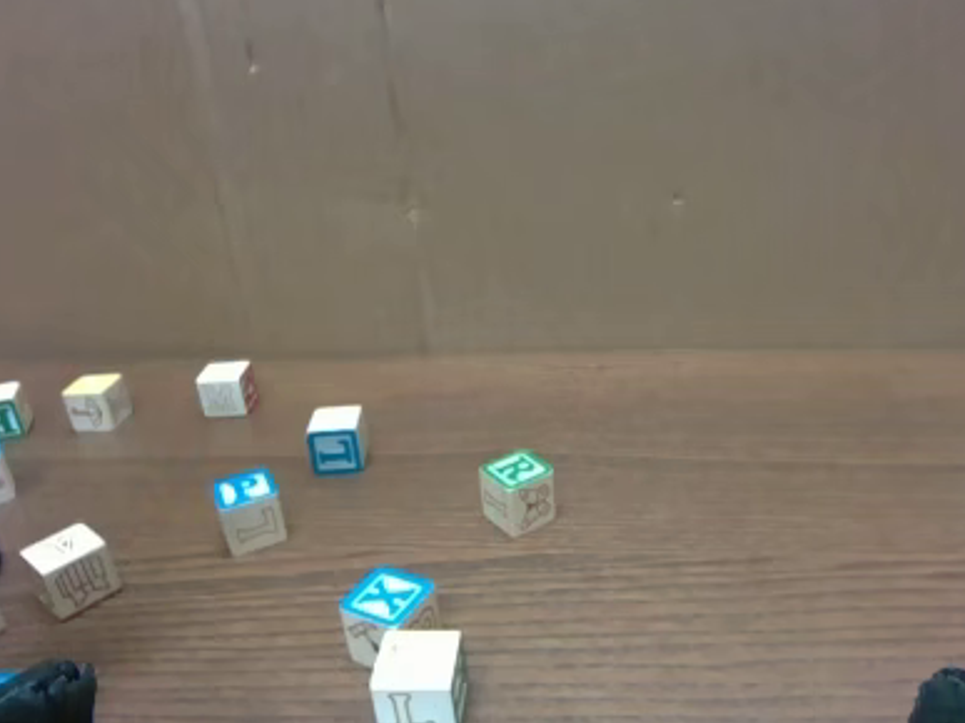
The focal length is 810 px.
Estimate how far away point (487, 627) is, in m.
0.362
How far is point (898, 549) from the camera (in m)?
0.389
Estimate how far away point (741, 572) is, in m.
0.381
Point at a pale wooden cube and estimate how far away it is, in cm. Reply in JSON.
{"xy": [420, 666], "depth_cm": 30.2}
